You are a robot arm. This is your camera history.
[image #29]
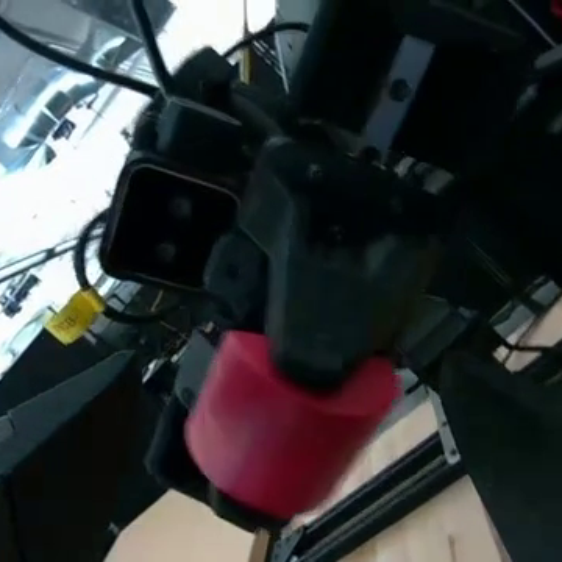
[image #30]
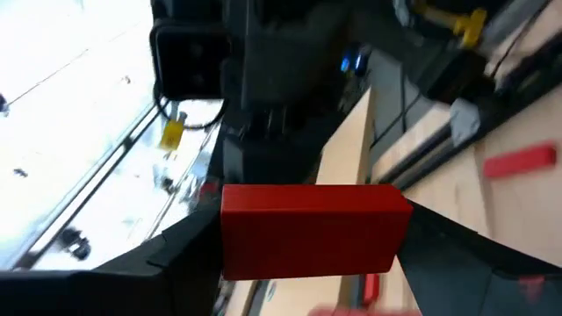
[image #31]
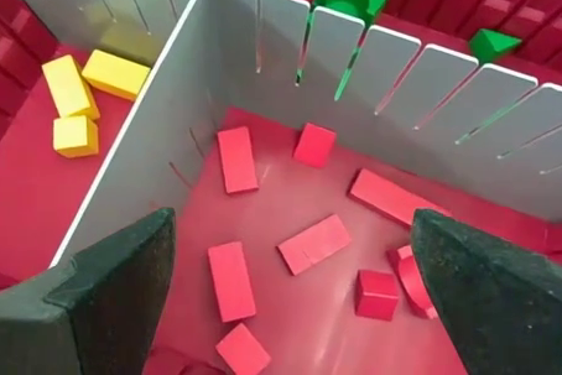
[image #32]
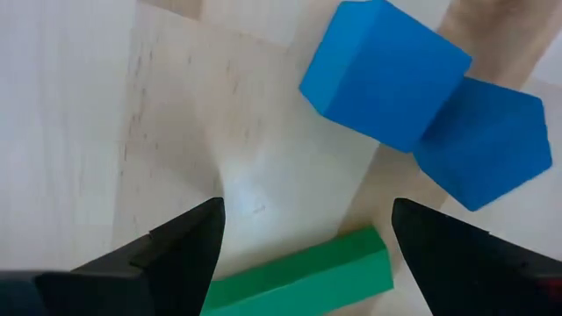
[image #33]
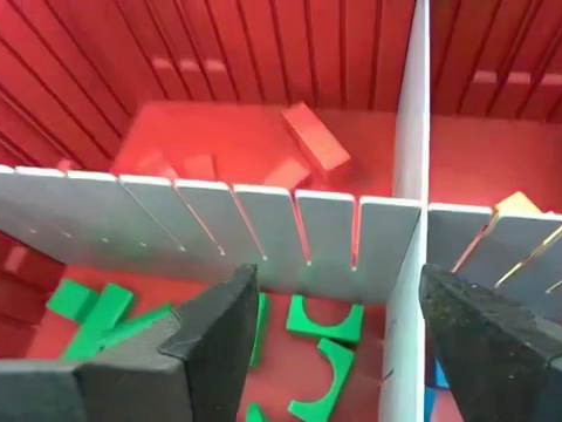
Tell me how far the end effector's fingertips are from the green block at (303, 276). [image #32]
3.4 cm
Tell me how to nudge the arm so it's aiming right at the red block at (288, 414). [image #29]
left 0.1 cm, down 0.7 cm
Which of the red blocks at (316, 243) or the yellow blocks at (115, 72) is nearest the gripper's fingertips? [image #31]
the red blocks
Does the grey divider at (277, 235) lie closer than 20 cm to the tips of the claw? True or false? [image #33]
true
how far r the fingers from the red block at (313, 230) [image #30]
2.2 cm
